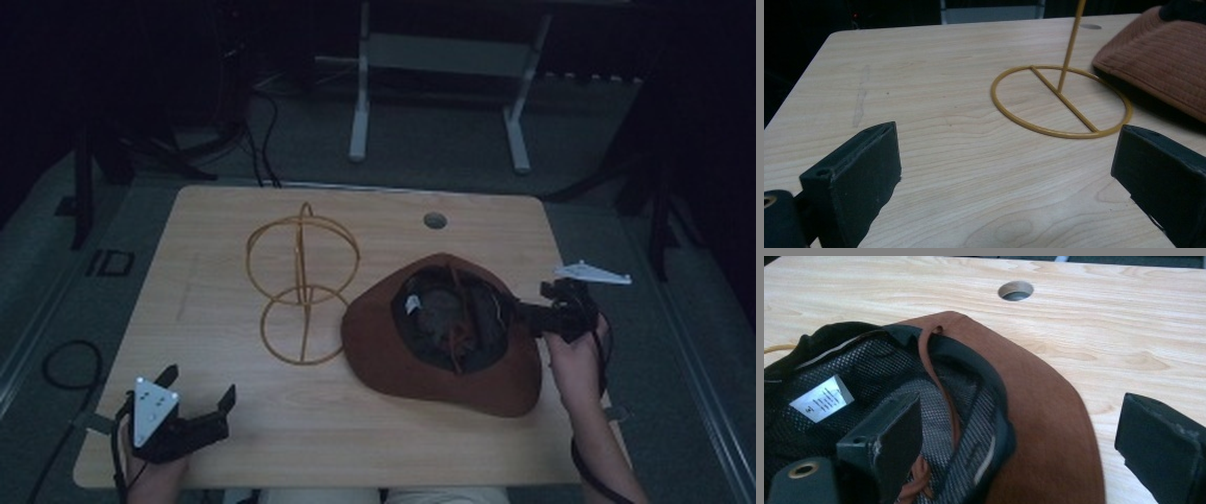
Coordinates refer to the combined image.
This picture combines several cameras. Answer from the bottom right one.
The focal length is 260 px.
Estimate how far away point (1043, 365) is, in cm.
26.3
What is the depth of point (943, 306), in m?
0.37
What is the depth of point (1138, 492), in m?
0.19
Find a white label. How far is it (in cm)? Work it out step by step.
Location: (821, 399)
Edge pixels: (802, 413), (845, 386)
Size in the image = sqrt((845 - 802)^2 + (413 - 386)^2) = 51 px
Physical size: about 4.1 cm
Distance from the camera = focal length * physical size / size in the image = 260 * 4.1 / 51 = 20.9 cm
